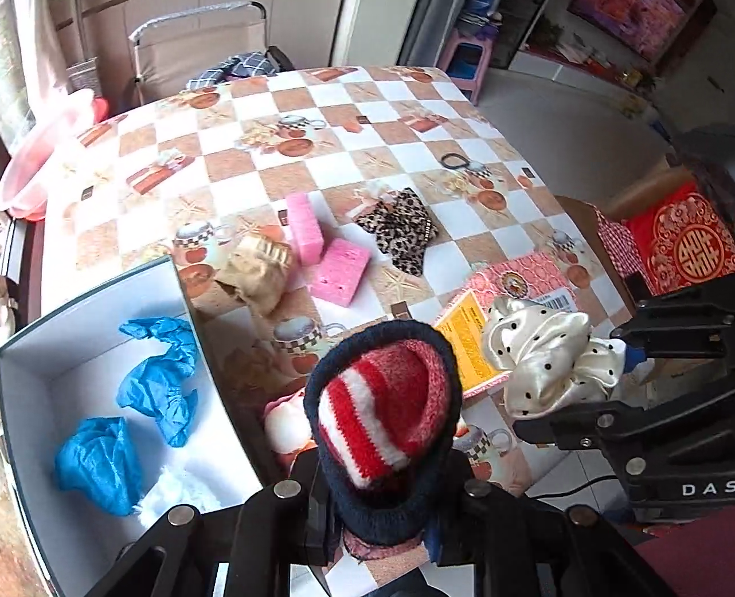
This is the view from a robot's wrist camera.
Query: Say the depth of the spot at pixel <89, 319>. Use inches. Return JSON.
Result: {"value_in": 9.4}
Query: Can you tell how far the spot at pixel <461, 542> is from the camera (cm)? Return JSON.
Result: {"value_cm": 6.2}
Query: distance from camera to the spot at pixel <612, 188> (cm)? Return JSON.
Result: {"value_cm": 164.7}
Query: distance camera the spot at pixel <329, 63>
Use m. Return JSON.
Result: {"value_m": 1.381}
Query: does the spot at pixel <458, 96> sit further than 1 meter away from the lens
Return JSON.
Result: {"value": false}
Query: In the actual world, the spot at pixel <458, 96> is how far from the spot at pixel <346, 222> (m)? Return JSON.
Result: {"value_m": 0.449}
